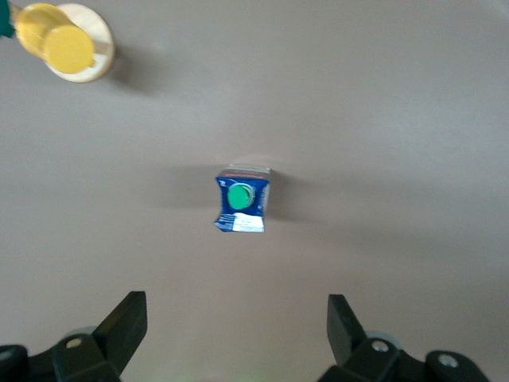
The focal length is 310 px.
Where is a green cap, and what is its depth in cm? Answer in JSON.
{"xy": [241, 192], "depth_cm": 39.6}
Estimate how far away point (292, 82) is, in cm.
56.2
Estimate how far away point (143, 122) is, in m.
0.58
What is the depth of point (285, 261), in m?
0.63
